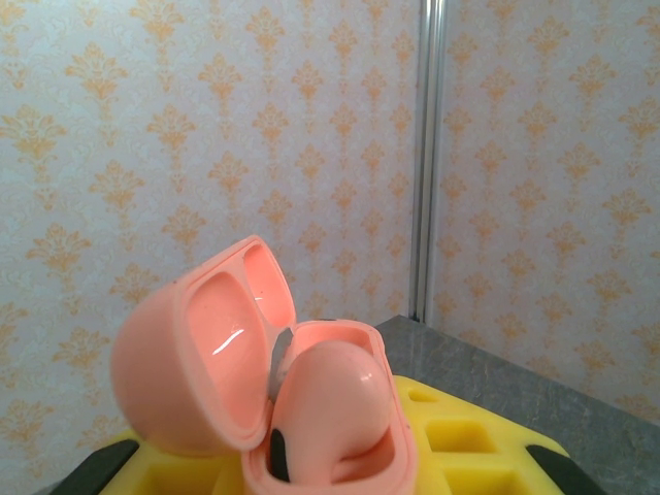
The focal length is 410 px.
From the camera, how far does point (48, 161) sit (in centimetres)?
42.0

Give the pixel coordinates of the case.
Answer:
[196,361]

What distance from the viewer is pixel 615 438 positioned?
533mm

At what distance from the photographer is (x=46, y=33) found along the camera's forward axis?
396 millimetres

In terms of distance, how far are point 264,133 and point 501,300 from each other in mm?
529

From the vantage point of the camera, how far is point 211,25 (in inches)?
19.51

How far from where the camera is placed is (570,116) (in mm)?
608

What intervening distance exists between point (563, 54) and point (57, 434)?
85.5 cm

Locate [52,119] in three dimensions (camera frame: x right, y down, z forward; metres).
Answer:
(-0.281, -0.133, 0.413)

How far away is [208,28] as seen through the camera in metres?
0.494

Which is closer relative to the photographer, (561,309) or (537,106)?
(537,106)

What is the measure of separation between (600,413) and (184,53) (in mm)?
744

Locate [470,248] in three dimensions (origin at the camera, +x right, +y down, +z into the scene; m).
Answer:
(0.284, -0.001, 0.788)

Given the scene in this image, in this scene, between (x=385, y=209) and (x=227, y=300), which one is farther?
(x=385, y=209)

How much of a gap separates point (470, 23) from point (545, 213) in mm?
350

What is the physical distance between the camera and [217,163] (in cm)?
54.1

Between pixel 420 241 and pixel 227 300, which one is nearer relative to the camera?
pixel 227 300

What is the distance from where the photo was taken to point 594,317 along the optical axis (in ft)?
2.114
